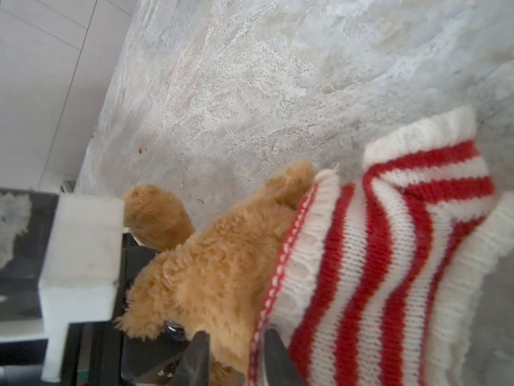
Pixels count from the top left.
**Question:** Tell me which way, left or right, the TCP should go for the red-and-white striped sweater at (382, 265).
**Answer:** Right.

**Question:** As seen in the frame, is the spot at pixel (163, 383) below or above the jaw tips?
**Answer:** Below.

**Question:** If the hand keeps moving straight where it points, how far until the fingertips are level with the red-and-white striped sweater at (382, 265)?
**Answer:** 1.4 centimeters.

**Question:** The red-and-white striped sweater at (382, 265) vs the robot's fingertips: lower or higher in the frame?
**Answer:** Higher.

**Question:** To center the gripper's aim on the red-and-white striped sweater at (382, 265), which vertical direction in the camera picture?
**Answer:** Up.

